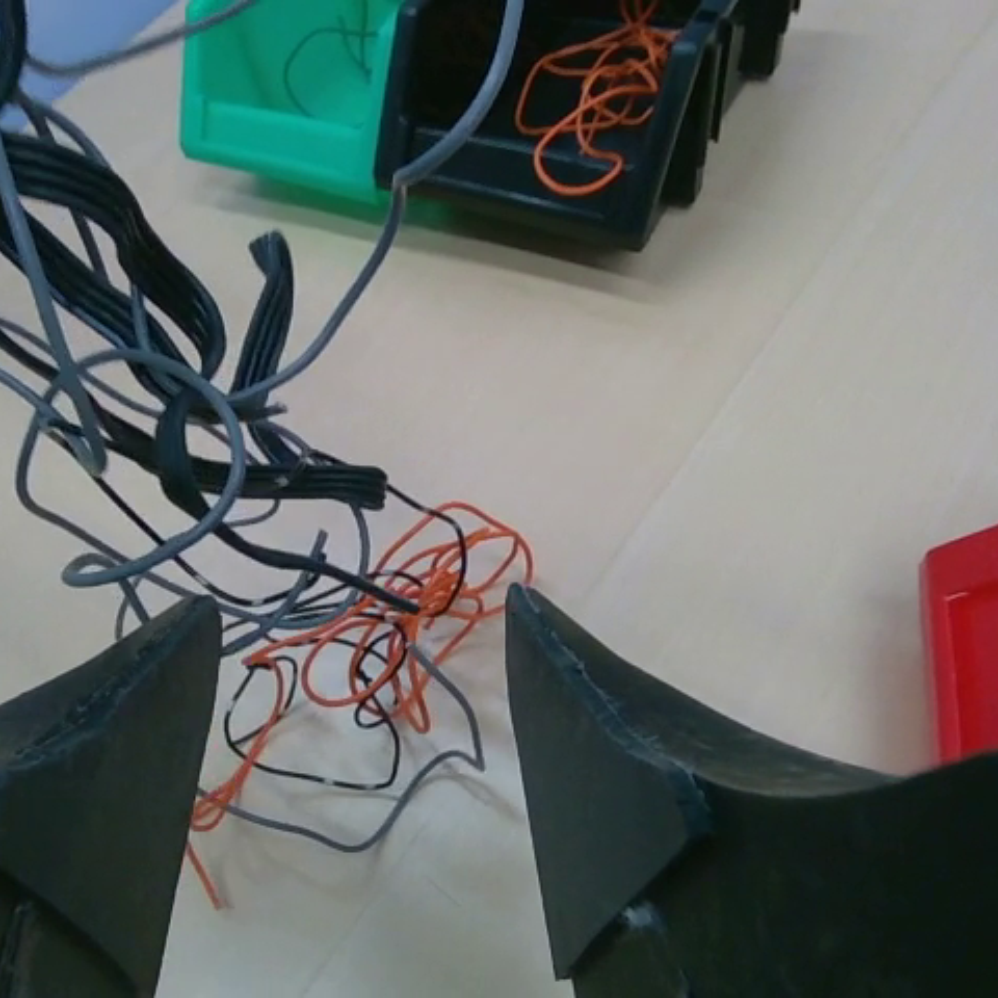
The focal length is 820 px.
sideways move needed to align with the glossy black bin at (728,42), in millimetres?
right by 125 millimeters
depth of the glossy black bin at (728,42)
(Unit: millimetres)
284 millimeters
